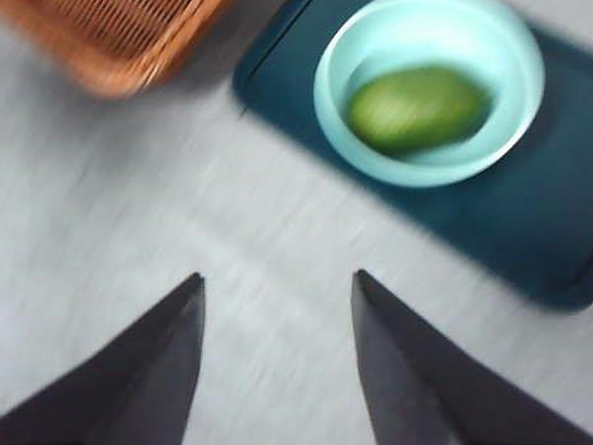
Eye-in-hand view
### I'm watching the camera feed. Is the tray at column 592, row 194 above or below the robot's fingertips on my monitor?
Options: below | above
above

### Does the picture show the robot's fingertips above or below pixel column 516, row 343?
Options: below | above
above

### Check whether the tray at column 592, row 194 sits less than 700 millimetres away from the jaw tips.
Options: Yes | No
Yes

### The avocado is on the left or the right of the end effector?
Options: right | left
right

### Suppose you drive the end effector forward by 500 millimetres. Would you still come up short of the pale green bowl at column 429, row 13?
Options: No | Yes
No

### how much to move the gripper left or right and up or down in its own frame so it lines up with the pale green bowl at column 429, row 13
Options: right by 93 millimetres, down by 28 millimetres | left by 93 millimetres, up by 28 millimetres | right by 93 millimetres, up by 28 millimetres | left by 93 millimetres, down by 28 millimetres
right by 93 millimetres, up by 28 millimetres

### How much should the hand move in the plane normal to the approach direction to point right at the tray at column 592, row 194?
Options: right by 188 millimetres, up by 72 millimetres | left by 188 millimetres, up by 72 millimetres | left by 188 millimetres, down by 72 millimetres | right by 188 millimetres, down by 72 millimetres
right by 188 millimetres, down by 72 millimetres

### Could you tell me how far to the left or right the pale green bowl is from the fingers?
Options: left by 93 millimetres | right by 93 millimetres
right by 93 millimetres

